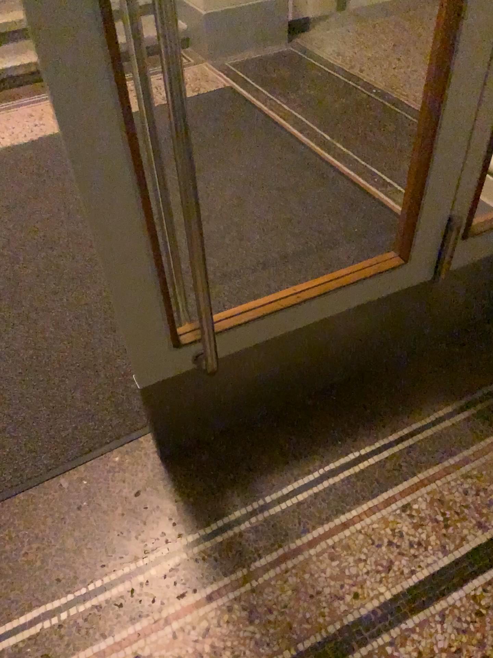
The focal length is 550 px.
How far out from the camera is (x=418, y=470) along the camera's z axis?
1.45m

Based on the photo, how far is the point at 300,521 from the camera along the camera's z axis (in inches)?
53.7

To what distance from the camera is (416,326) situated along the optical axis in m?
1.62

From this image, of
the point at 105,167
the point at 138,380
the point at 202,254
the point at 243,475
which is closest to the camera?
the point at 105,167

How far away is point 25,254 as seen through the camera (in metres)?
2.19

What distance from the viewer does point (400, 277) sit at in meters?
1.42

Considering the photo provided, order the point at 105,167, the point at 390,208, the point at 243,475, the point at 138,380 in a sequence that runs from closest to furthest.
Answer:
the point at 105,167, the point at 138,380, the point at 243,475, the point at 390,208

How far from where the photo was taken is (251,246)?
2146 mm

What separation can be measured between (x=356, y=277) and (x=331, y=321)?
132 mm

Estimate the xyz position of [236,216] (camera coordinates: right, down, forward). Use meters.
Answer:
(-0.04, -0.45, 2.30)

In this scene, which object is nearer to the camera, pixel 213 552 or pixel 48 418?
pixel 213 552

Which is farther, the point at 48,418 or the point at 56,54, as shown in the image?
the point at 48,418

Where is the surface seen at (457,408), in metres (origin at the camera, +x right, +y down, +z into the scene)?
(0.61, 0.25, 1.58)

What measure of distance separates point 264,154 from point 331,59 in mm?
513

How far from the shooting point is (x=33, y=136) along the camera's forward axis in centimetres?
290

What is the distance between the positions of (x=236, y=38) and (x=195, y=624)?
340 cm

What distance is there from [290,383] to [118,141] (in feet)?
2.87

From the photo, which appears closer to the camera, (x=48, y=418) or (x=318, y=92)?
(x=48, y=418)

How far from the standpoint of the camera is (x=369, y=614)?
121cm

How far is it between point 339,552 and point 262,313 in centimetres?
60

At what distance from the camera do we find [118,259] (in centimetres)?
101

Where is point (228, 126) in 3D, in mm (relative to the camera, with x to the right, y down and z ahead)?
(-90, -1047, 2914)

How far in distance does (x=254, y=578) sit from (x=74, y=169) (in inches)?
38.5
